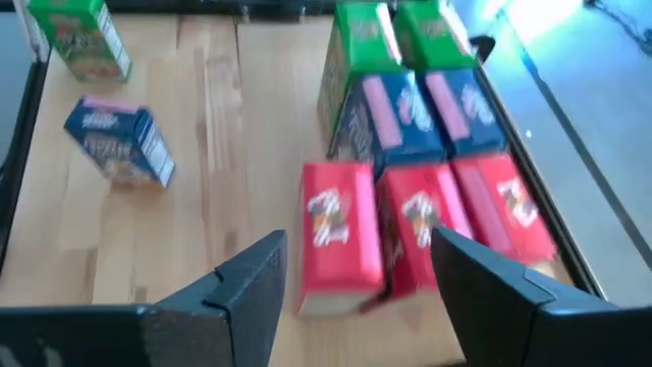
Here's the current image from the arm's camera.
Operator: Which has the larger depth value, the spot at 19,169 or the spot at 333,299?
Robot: The spot at 19,169 is the more distant one.
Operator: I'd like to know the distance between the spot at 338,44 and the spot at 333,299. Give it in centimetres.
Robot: Approximately 19 cm.
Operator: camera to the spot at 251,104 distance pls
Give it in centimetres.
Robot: Depth: 35 cm.
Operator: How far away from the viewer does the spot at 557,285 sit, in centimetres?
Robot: Estimated at 7 cm.
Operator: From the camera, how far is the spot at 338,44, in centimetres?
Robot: Around 26 cm.
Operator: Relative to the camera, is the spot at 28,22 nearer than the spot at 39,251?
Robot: No
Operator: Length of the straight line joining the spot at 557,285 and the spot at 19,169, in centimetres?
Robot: 58 cm
